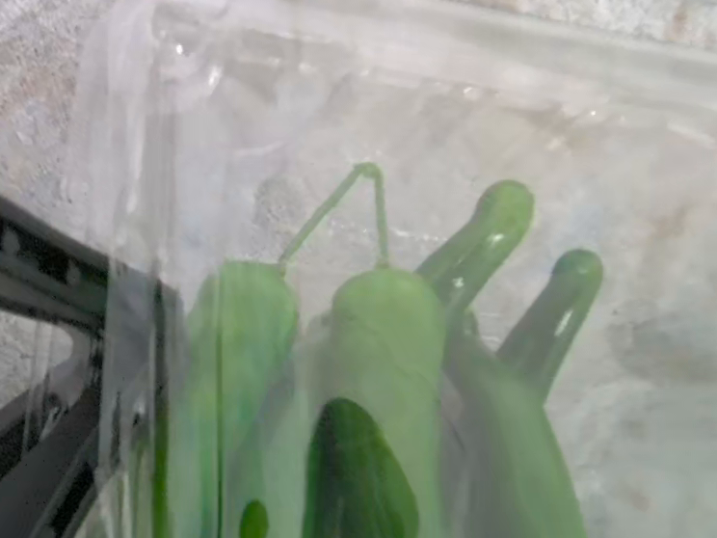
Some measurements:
Q: How far away does pixel (360,10) sit from the point where this was shot, in centimetres?
A: approximately 20.0 centimetres
Q: how far apart pixel (18,344) and pixel (557,397)
I need it in centimetres.
A: approximately 14.3 centimetres
Q: I'd like to know the distance between pixel (643,348) and pixel (691,443). I need it in centimetres.
A: approximately 2.7 centimetres
Q: What distance separates pixel (360,10) from pixel (29,34), in centimetres?
A: approximately 9.3 centimetres
Q: Is it pixel (2,512) or pixel (557,397) that's closer to the camera?
A: pixel (2,512)
Q: I want to know how far pixel (29,34) is from the camera. I need it in centimetres.
A: approximately 16.0 centimetres
